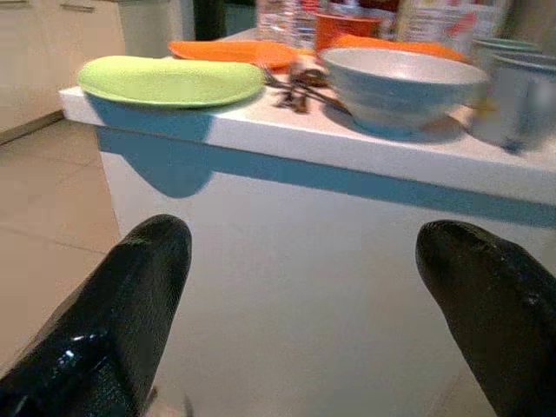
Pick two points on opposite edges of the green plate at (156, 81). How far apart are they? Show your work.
Real span: about 20.9 cm
Endpoints: (78, 77), (260, 88)
Apparent span = sqrt((260 - 78)^2 + (88 - 77)^2) = 182 px
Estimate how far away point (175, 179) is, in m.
0.445
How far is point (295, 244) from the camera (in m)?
0.446
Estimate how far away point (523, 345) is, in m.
0.063
